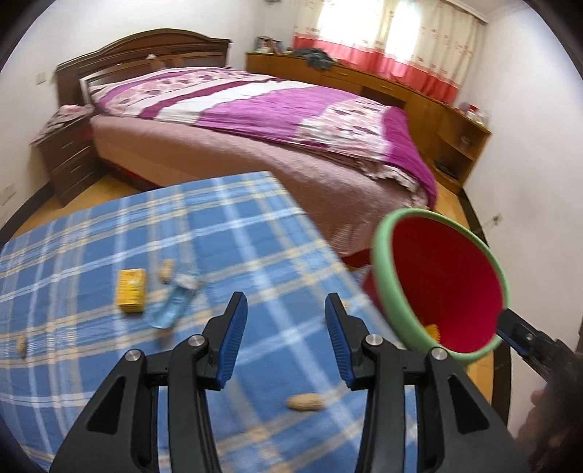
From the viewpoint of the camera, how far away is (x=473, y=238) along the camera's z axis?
0.931 feet

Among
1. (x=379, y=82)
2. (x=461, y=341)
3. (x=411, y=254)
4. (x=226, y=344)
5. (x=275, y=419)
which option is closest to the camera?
(x=226, y=344)

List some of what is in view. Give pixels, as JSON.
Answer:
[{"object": "headboard", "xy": [145, 47]}]

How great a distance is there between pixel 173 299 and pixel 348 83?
300.1cm

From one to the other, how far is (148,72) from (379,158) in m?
2.016

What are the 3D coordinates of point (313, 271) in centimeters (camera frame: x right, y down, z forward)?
(2.6, 3.4, 24.1)

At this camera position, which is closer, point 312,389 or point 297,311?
point 312,389

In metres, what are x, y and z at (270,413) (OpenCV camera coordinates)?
(-0.015, 0.135, 0.135)

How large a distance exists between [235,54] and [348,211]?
10.021ft

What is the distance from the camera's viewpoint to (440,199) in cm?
165.3

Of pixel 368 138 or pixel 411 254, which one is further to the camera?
pixel 368 138

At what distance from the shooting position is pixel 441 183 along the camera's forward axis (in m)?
1.907

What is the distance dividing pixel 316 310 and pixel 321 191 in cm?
47.9

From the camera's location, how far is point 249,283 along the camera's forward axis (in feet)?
0.713

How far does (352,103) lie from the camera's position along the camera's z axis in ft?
4.172

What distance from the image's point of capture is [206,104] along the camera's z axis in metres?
0.824

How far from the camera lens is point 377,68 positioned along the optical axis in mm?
2116

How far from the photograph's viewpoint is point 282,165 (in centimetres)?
64.6
